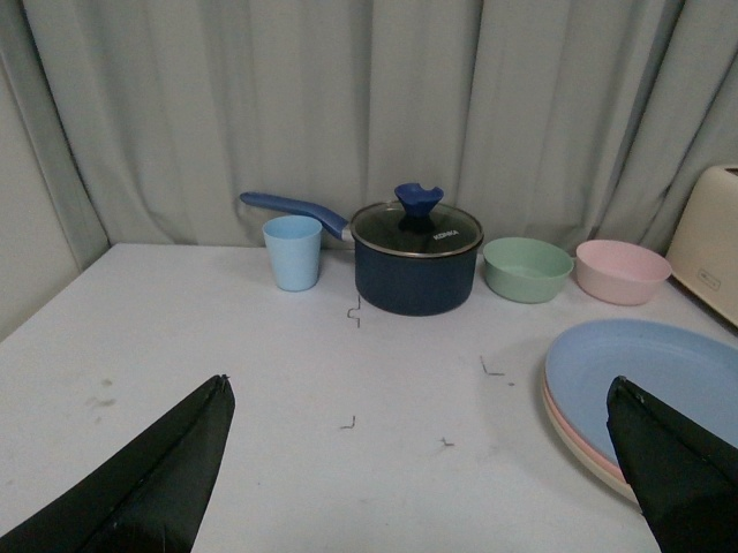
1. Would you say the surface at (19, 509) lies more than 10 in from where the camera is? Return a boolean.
true
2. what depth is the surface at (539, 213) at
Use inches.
About 26.3 in from the camera.
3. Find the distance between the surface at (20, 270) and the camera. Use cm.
Maybe 56.2 cm.
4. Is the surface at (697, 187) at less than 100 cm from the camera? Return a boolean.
true
